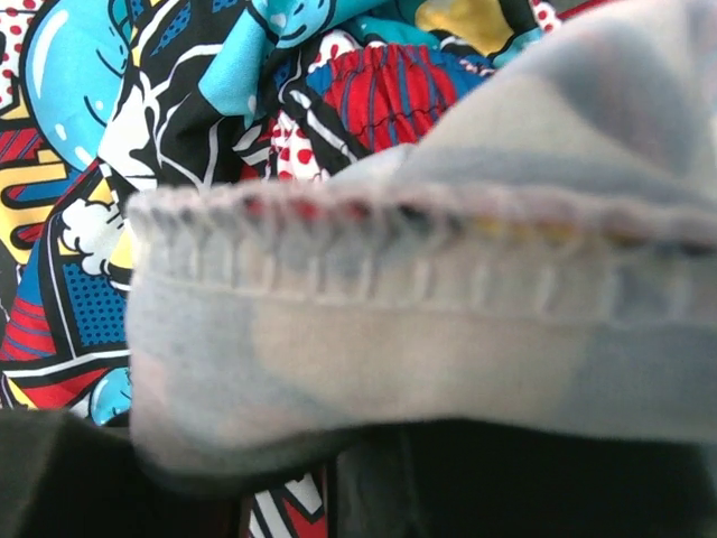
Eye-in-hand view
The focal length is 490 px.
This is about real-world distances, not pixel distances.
The distance from pixel (626, 61) to pixel (638, 38) is 0.6 centimeters.
The distance from pixel (168, 110) to pixel (254, 50) is 2.7 centimeters.
The distance from pixel (216, 369) to pixel (163, 293) is 1.2 centimeters.
In this photo, of pixel (626, 61) and pixel (168, 110), the one closer to the camera is pixel (626, 61).
The camera's distance to pixel (163, 293) comes out to 5.8 centimeters.
Between pixel (638, 38) and pixel (225, 28), the one that lies farther from the camera is pixel (225, 28).
From the lens, pixel (216, 369) is about 5.7 centimeters away.
